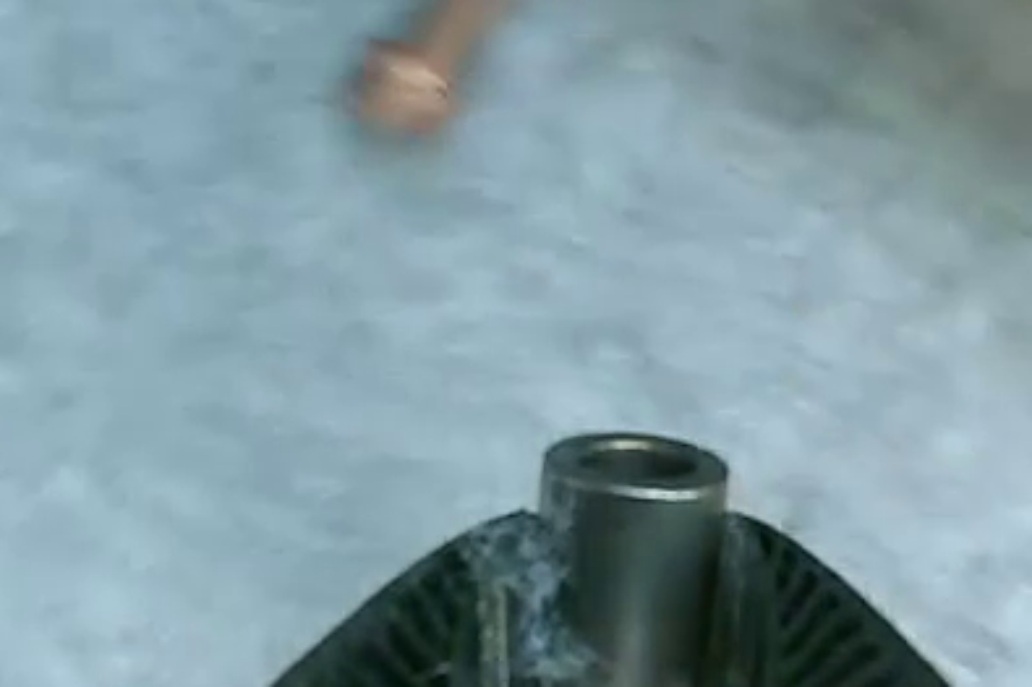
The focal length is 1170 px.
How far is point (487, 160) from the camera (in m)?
0.208
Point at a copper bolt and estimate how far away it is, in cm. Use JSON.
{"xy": [408, 79], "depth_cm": 19.2}
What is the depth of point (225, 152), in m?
0.208
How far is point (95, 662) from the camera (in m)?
0.242
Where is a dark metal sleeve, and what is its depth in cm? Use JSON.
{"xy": [630, 502], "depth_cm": 11.1}
